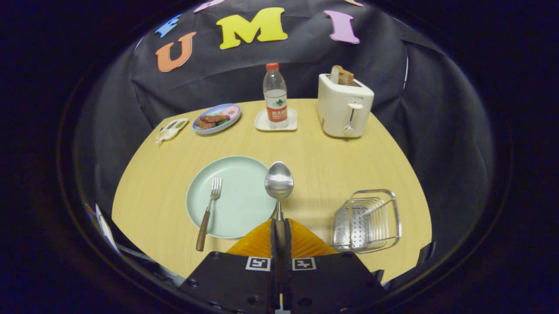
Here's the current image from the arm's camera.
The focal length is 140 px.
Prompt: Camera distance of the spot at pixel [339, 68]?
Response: Its depth is about 0.30 metres.

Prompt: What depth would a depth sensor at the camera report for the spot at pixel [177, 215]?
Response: I'd say 0.24 metres.

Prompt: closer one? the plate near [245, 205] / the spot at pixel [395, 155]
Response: The plate near [245, 205], it seems.

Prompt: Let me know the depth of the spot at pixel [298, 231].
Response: It's 0.11 metres away.

